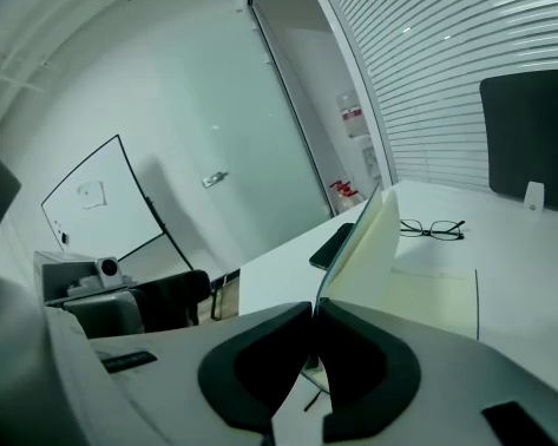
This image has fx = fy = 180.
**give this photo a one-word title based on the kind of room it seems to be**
office

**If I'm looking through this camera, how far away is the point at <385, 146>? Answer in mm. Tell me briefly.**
The camera is 526 mm from the point at <385, 146>.

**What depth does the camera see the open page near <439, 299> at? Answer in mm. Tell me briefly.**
About 161 mm.

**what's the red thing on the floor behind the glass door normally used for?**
putting out fires

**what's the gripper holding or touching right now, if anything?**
it looks like it has hold of the edge of an open notebook's pages or cover.

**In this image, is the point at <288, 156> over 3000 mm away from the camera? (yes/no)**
no

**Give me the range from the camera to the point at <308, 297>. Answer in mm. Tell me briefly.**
I'd estimate 289 mm.

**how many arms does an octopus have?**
eight

